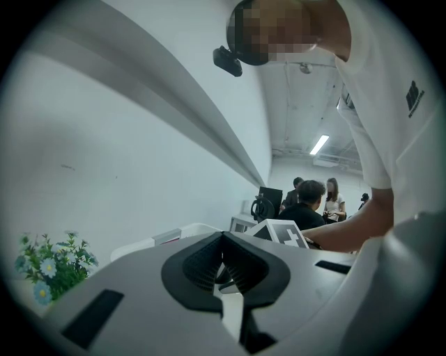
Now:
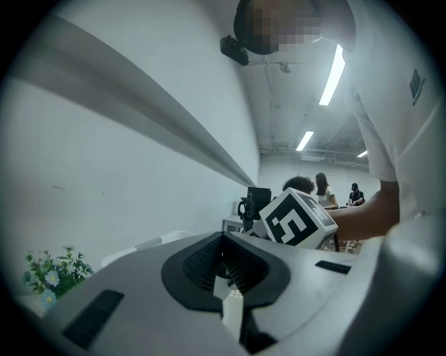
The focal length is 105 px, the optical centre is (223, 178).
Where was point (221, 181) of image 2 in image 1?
[234, 178]
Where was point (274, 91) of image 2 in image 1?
[292, 91]
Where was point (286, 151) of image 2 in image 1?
[299, 154]
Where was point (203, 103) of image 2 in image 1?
[225, 95]
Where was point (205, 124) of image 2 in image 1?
[226, 116]
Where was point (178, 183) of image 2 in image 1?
[193, 174]
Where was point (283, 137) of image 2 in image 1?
[297, 139]
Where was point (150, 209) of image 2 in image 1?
[163, 199]
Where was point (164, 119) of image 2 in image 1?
[184, 108]
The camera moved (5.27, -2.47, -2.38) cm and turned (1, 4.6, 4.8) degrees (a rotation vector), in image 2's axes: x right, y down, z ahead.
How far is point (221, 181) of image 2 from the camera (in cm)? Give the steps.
In image 1: (234, 178)
Lens distortion: small
Without the rotation = (234, 178) rotated by (-1, -4.6, -4.8) degrees = (226, 179)
Disparity in x = 226 − 221 = 5 px, too small to triangulate
Estimated depth ≈ 128.7 cm
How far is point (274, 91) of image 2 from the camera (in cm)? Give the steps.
In image 1: (292, 91)
Lens distortion: too large to triangulate
Estimated depth ≈ 188.4 cm
